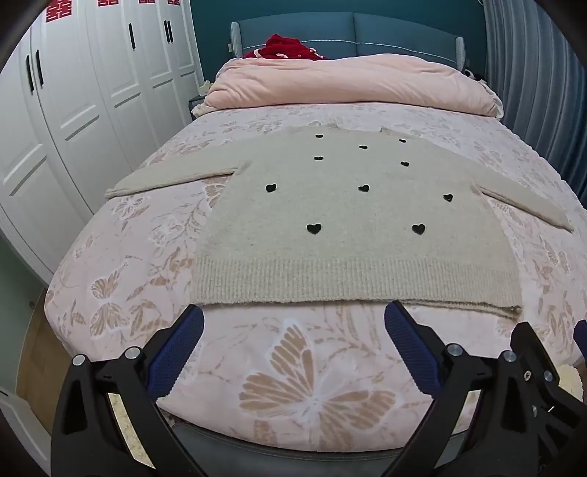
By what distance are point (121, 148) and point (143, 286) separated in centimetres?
121.1

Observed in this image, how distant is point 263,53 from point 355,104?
692 mm

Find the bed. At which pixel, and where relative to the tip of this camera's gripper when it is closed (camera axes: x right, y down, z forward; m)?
(293, 367), offset (0.001, 0.088, 0.060)

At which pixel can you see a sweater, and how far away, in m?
(352, 228), 0.301 m

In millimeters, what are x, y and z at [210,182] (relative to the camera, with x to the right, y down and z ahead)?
(-171, -117, 437)

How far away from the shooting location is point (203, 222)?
1.150 feet

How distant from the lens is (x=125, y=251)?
31.2 centimetres

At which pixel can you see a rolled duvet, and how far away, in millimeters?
(349, 80), 773 millimeters

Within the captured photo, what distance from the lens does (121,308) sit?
0.24 m

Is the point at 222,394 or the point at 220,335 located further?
the point at 220,335

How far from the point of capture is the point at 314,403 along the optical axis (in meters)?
0.17

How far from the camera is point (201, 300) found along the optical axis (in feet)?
0.80

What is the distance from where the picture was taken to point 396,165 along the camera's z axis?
413 mm

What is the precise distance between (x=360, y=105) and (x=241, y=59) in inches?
33.11

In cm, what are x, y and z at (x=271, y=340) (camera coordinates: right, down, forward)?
(-2.2, 10.2, 21.0)

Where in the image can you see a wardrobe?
(73, 109)

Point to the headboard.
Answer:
(349, 33)

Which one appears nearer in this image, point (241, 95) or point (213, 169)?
point (213, 169)

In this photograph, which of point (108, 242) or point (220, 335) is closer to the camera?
point (220, 335)

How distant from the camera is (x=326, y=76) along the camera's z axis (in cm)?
77.0

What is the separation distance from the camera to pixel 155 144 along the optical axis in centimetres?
125.5

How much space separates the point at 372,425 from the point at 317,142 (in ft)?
1.79
